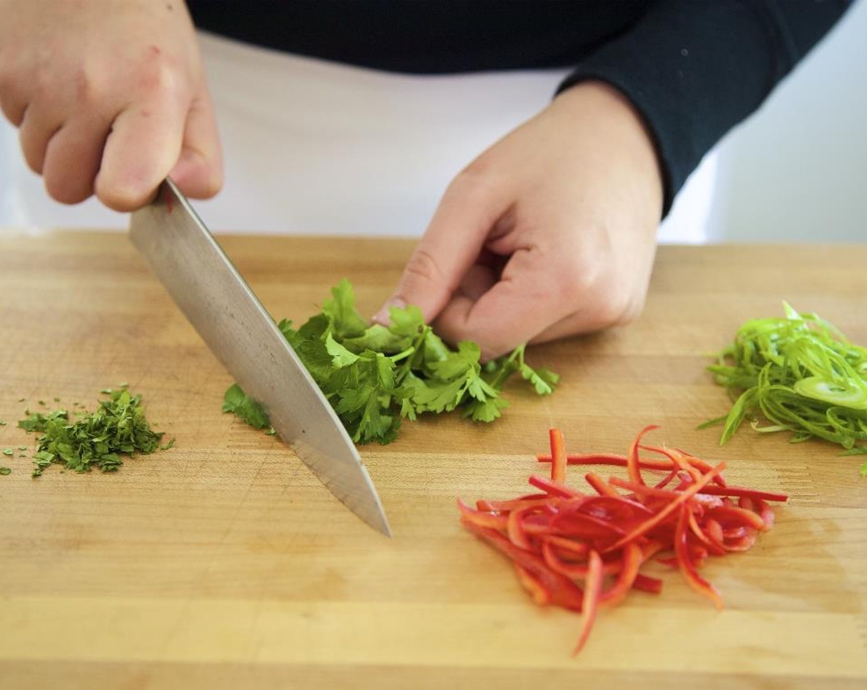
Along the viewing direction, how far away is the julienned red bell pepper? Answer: 54.4 centimeters
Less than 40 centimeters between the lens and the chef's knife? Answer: nope
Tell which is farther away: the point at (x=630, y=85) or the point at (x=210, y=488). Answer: the point at (x=630, y=85)
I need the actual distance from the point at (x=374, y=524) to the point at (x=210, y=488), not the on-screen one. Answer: 7.1 centimeters
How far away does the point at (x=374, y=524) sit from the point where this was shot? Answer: 55.6 centimeters
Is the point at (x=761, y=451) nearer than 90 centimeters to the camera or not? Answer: yep
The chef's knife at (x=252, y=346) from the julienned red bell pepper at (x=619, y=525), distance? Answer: 17.6 centimeters
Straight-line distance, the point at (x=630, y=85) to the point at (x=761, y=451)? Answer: 20.1 centimeters
